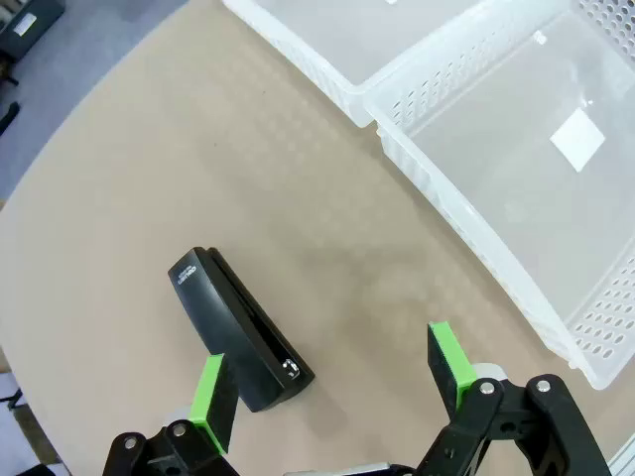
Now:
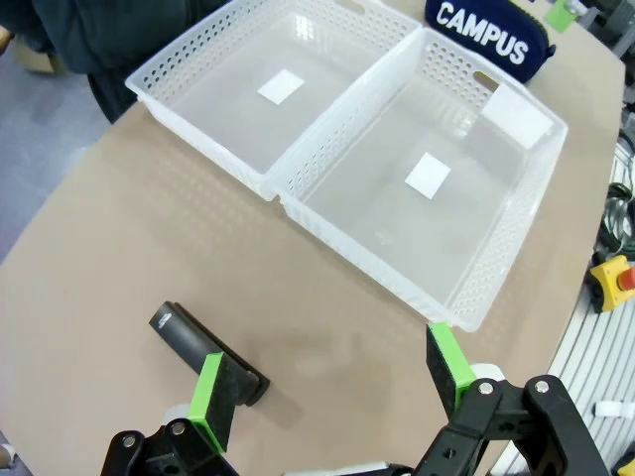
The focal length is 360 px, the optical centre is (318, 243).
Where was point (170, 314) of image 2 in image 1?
[195, 268]
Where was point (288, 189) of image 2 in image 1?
[391, 115]
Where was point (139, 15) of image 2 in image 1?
out of view
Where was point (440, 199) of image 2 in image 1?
[589, 174]
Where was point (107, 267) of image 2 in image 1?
[137, 186]
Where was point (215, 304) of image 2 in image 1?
[263, 259]
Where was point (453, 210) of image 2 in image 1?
[602, 196]
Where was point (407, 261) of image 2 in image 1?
[534, 252]
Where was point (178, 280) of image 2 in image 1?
[220, 216]
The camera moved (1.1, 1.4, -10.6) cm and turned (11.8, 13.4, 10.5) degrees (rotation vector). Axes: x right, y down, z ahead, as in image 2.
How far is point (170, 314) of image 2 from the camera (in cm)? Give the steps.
Match in image 1: (195, 268)
Lens distortion: too large to triangulate
Estimated depth ≈ 29.6 cm
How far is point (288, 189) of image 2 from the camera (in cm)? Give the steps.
Match in image 1: (391, 115)
Lens distortion: too large to triangulate
Estimated depth ≈ 33.3 cm
